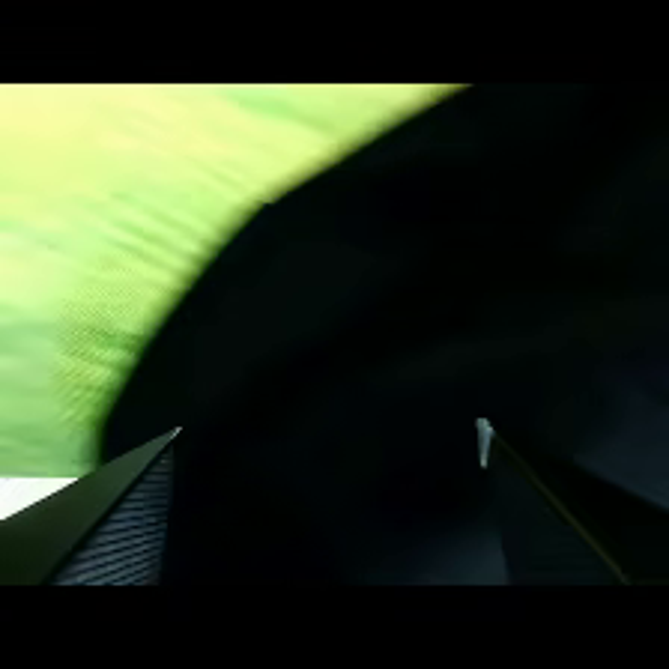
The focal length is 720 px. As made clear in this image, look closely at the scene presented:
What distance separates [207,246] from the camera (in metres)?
0.208

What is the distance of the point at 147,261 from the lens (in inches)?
7.97

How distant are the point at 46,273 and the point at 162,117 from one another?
5.2 centimetres

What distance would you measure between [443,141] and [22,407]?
5.78 inches

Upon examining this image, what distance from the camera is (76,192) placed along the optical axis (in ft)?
0.613

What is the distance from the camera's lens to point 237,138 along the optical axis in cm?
20.0

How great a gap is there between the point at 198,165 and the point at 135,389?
0.226 ft

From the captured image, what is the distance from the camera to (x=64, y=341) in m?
0.201

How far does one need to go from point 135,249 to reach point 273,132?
2.00 inches

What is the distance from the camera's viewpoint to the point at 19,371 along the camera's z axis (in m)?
0.199

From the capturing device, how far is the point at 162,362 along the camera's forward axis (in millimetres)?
216

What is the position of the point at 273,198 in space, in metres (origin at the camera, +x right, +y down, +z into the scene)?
(-0.011, -0.043, 0.211)

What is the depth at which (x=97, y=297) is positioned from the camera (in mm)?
200

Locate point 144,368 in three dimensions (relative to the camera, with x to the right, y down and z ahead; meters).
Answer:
(-0.050, 0.007, 0.214)

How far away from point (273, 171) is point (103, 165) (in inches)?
1.88

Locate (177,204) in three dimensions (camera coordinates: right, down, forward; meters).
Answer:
(-0.037, -0.039, 0.200)

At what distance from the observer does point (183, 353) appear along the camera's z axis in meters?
0.217

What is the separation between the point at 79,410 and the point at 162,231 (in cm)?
5.8
